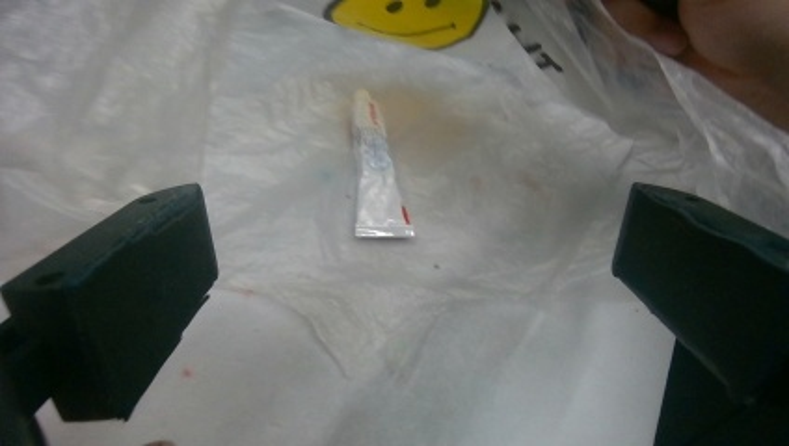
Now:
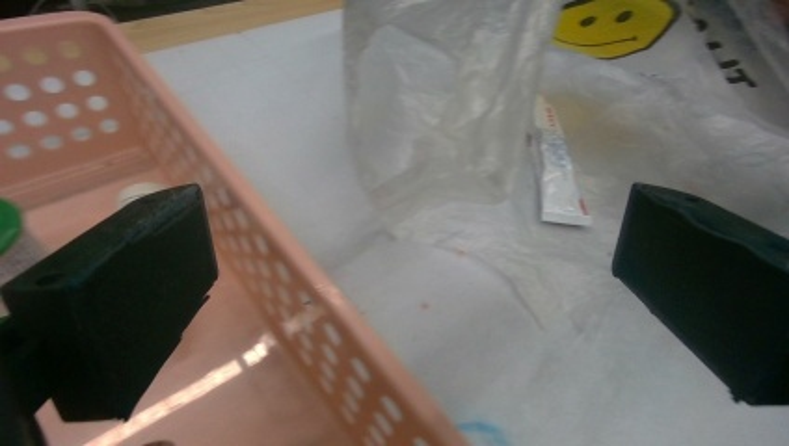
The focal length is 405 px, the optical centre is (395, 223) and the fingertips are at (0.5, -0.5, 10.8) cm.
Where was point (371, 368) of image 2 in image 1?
out of view
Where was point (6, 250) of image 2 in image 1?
out of view
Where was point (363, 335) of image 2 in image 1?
out of view
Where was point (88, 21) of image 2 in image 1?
out of view
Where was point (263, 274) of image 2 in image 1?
out of view
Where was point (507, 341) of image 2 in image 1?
[296, 402]
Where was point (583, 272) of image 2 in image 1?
[399, 295]
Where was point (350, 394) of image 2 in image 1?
out of view
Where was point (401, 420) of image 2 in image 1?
out of view
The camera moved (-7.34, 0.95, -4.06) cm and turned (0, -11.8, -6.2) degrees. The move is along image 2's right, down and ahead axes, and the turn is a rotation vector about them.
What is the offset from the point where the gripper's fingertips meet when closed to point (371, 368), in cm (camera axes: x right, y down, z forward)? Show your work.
Same point in image 1: out of view, so can't triangulate
Estimated depth ~ 12.0 cm
Right of the camera = (x - centre x) * depth / focal length = (371 - 395) * 12.0 / 405 = -0.7 cm
Down from the camera = (y - centre y) * depth / focal length = (368 - 223) * 12.0 / 405 = 4.3 cm
From the fingertips = (right, down, depth) - fingertips = (-0.7, 4.3, 12.0) - (0.5, -0.5, 10.8) = (-1.2, 4.8, 1.2) cm
If I closed now, would that point be between the fingertips? no
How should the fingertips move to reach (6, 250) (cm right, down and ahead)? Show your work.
Same point in image 1: out of view, so can't triangulate
Estimated depth ~ 15.2 cm
Right of the camera = (x - centre x) * depth / focal length = (6 - 395) * 15.2 / 405 = -14.6 cm
Down from the camera = (y - centre y) * depth / focal length = (250 - 223) * 15.2 / 405 = 1.0 cm
From the fingertips = (right, down, depth) - fingertips = (-14.6, 1.0, 15.2) - (0.5, -0.5, 10.8) = (-15.1, 1.5, 4.4) cm
If I closed now, would that point be between the fingertips? no
